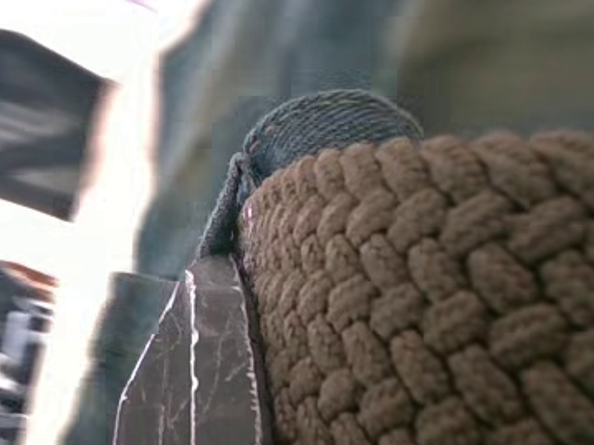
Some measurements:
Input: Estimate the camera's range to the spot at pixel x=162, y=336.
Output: It's about 0.075 m away.
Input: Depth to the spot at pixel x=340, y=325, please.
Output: Around 0.065 m.
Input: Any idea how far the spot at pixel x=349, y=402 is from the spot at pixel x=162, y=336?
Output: Somewhere around 0.024 m.
